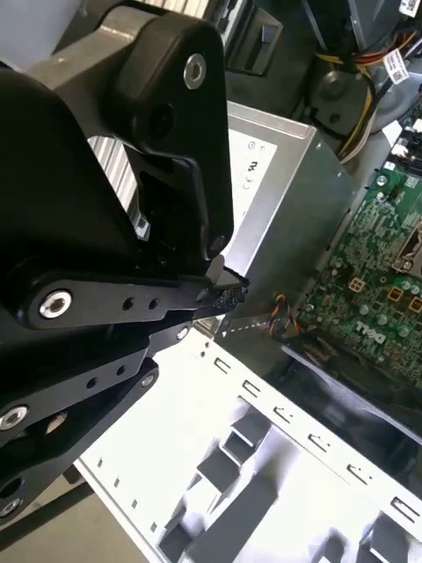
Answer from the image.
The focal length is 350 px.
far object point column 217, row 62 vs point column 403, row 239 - Point column 403, row 239.
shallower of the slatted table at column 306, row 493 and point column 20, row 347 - Point column 20, row 347.
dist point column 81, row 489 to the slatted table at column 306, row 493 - 1533 millimetres.
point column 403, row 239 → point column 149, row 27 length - 292 millimetres.
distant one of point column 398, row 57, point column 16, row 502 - Point column 398, row 57.
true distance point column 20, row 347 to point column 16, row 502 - 40 millimetres.
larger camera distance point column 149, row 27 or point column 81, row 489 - Point column 81, row 489.
